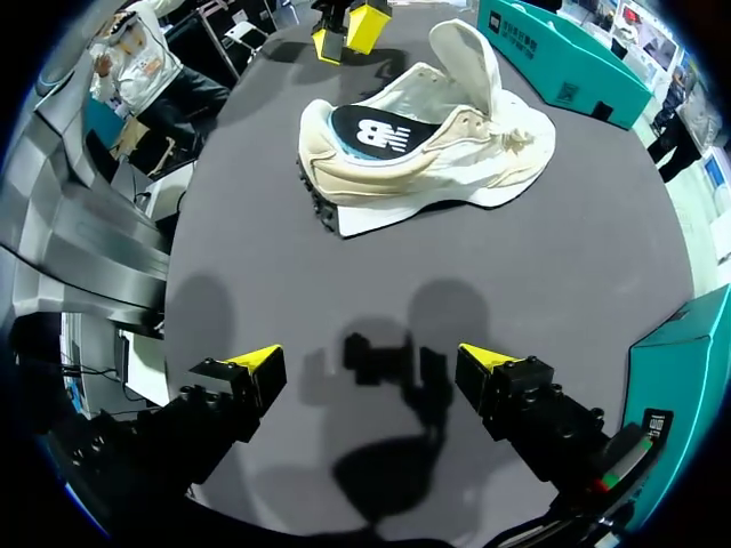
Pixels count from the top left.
What's the z-distance of pixel (399, 243) from the camera? Use m. Digits only. -> 0.230
Distance of the shoe located at (457, 147) from the lens? Use m. Digits only. -> 0.150
Camera-to-table located at (263, 263) range? Use m. Digits only. -> 0.243
